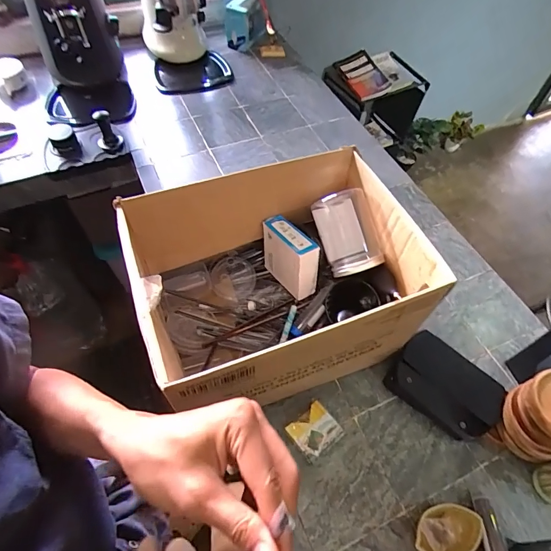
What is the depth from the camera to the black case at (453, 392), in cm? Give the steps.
Edge pixels: (399, 353), (496, 425)
True size across the view ~ 20.5 cm
Apparent size = sqrt((496 - 399)**2 + (425 - 353)**2) = 121 px
Focal length ~ 380 px
Distance from the camera = focal length * true size / apparent size = 380 * 20.5 / 121 = 64.4 cm
